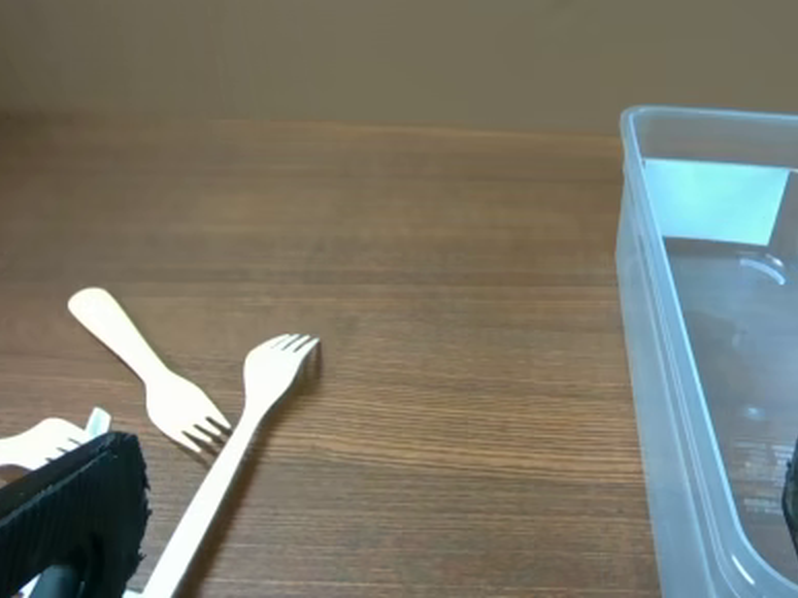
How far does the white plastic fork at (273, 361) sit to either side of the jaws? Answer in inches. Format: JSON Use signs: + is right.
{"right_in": -3.9}
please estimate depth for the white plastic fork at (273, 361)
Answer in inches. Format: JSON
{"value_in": 13.1}
